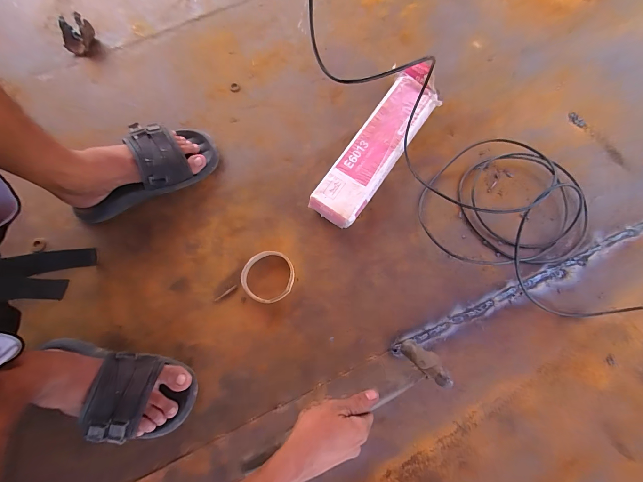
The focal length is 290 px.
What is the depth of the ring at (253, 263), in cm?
50.4
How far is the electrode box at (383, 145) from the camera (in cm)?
53.9
